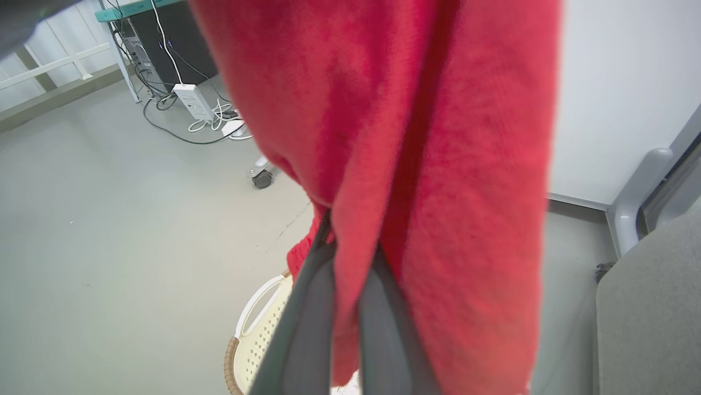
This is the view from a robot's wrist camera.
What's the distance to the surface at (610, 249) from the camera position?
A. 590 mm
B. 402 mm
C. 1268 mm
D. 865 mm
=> A. 590 mm
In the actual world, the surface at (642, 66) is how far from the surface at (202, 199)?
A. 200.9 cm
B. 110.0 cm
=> B. 110.0 cm
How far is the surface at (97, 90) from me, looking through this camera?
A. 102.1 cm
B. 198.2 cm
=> B. 198.2 cm
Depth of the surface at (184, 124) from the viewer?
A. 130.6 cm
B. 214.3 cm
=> A. 130.6 cm
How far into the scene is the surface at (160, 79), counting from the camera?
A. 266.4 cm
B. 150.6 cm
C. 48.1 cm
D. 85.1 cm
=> B. 150.6 cm
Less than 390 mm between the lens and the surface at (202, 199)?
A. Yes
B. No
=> B. No
